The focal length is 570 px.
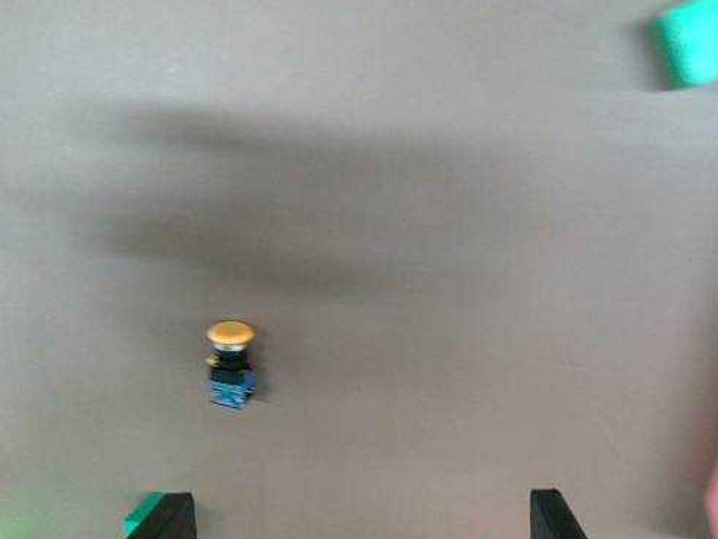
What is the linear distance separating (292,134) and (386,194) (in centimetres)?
9.6

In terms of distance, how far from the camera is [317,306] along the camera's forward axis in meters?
0.529

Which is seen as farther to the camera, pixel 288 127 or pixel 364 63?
pixel 288 127

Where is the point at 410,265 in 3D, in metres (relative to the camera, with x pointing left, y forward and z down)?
(-0.045, 0.492, -0.003)

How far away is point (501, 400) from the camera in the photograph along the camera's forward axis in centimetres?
49.6

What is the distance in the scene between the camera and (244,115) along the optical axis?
19.80 inches

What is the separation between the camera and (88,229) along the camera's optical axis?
57.8 centimetres

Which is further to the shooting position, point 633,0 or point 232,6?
point 232,6

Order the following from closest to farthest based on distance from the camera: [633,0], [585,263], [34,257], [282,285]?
[633,0] → [585,263] → [282,285] → [34,257]

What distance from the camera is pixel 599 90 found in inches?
16.26

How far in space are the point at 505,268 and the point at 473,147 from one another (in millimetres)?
102

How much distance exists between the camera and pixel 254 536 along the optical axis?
62.3 centimetres

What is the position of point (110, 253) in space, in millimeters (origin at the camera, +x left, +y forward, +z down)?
(243, 578, -15)

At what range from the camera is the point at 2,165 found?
58.8 centimetres

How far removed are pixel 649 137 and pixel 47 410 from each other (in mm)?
671

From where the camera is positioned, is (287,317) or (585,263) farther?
(287,317)

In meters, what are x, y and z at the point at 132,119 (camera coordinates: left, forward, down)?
(0.203, 0.534, -0.135)

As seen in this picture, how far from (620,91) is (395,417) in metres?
0.339

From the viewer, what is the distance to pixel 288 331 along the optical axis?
545mm

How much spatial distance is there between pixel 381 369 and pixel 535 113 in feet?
0.851

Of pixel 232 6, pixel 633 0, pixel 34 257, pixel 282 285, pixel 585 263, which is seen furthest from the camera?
pixel 34 257

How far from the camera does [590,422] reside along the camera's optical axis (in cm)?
47.5

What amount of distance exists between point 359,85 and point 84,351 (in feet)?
1.328
